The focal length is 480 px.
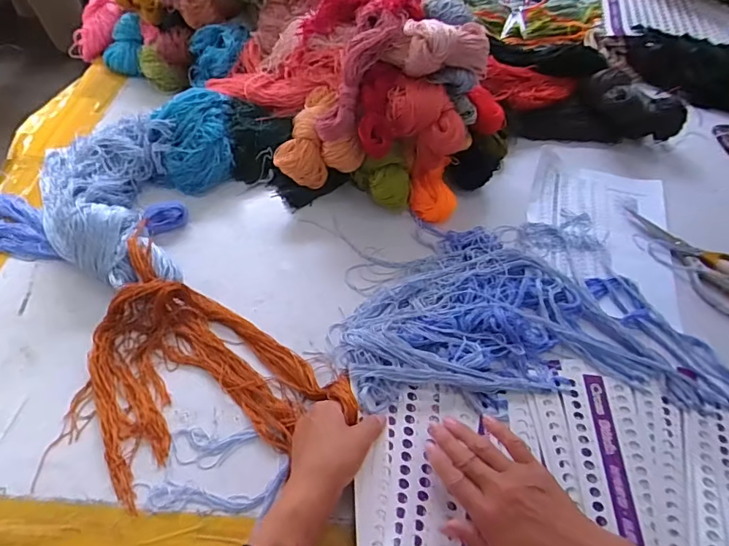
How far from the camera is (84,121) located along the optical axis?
815 millimetres

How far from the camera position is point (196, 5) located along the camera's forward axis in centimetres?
83.0

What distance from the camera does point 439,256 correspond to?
2.216ft

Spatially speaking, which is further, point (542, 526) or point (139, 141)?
point (139, 141)

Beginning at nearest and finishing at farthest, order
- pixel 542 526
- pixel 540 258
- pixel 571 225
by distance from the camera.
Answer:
pixel 542 526 → pixel 540 258 → pixel 571 225

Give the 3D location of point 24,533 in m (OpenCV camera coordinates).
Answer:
(-0.317, 0.242, 0.445)

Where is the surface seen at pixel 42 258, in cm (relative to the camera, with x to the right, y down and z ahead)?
(-42.8, -2.0, 63.4)

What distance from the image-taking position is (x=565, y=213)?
0.766 m

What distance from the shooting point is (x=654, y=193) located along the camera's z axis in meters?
0.821

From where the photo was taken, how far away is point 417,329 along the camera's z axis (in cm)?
57.6

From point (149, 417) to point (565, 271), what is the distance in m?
0.564

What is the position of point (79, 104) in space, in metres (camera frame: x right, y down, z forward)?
(-0.504, -0.300, 0.846)

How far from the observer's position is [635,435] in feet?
1.769

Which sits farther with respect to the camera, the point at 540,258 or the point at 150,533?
the point at 540,258

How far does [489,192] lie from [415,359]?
1.173 ft

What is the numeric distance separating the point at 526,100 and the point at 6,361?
0.856 metres

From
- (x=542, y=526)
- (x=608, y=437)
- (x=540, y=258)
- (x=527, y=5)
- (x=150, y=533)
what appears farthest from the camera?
(x=527, y=5)

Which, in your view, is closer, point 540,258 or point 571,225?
point 540,258

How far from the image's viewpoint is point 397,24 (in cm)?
63.5

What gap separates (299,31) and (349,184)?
0.767 ft

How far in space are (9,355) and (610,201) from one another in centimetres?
88.3

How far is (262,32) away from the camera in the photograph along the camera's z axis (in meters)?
0.812

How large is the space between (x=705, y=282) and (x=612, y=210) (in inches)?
6.72
